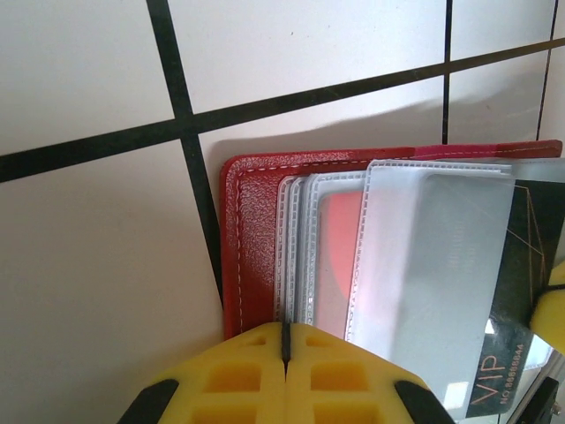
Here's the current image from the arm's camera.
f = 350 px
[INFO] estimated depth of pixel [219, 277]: 3 inches.
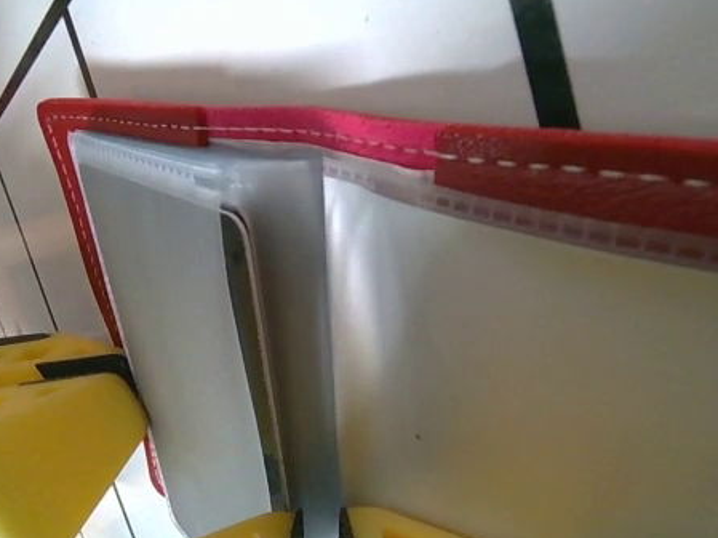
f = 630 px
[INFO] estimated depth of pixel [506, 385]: 3 inches.
